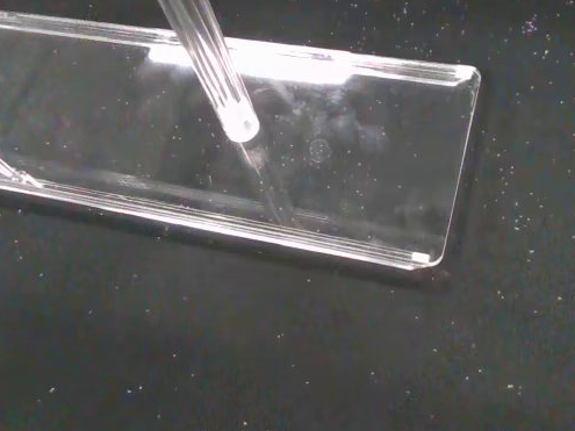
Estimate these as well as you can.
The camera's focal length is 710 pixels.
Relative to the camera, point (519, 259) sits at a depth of 0.281 meters.
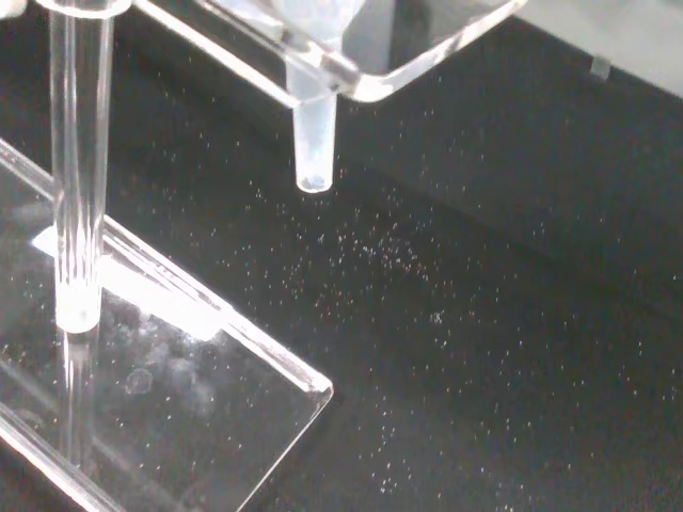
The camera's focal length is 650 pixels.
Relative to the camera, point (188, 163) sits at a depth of 0.359 meters.
